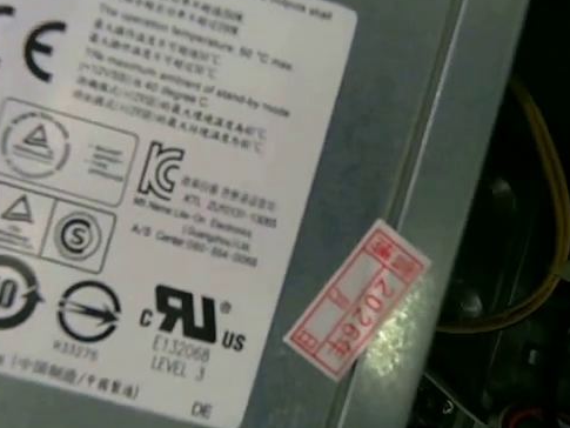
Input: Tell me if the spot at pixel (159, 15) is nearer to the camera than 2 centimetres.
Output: no
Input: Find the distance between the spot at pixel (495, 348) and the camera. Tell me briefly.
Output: Close to 20.6 centimetres.
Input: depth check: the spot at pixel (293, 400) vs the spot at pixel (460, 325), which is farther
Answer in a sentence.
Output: That's the spot at pixel (460, 325).
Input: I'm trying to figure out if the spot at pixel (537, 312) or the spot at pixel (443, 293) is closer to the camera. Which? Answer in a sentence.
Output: The spot at pixel (443, 293) is nearer the lens.
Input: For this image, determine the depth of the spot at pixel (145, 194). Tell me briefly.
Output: About 4.3 centimetres.
